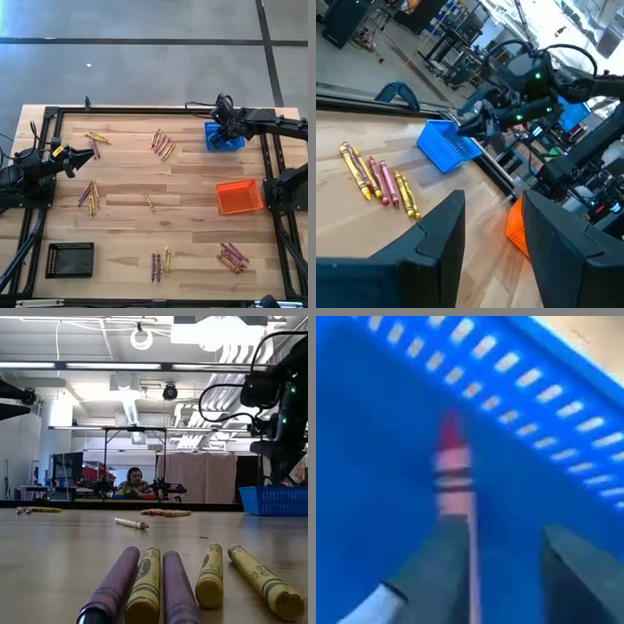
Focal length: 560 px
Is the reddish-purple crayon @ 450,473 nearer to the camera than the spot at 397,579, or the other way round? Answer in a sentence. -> The spot at 397,579 is closest.
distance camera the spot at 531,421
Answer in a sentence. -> The camera is 16.7 cm from the spot at 531,421.
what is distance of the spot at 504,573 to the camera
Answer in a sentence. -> It's about 18.2 cm away.
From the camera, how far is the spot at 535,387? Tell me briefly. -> 14.7 cm, roughly.
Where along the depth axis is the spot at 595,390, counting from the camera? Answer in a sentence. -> That's 13.4 cm.
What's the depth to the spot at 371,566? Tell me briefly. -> About 17.1 cm from the camera.
